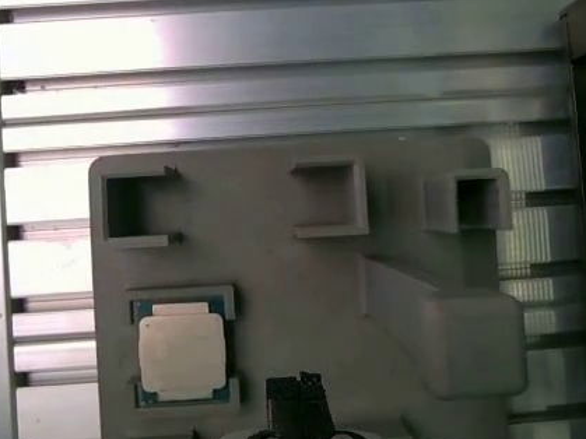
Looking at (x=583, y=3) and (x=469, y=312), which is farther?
(x=583, y=3)

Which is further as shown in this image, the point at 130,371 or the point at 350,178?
the point at 130,371

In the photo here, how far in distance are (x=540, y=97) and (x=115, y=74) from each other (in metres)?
0.24

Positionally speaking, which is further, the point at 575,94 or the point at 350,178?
the point at 575,94

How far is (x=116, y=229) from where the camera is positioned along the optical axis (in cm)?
26.7

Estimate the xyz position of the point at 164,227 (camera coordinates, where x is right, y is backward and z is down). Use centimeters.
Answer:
(-6.9, -29.5, 0.4)

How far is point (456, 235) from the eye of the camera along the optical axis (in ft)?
1.01

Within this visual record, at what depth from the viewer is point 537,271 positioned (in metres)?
0.32

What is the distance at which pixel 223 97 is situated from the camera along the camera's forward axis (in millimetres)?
302

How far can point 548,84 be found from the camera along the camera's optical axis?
31.5 centimetres

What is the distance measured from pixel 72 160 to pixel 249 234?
0.11 m

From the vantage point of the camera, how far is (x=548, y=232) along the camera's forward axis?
0.32 m

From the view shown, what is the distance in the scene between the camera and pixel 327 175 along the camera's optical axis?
29.9cm

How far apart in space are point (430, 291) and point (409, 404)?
0.15 meters

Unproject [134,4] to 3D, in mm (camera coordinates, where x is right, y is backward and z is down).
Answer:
(-87, -296, -119)

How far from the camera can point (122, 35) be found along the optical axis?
29.6cm

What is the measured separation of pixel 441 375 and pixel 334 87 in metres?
0.18
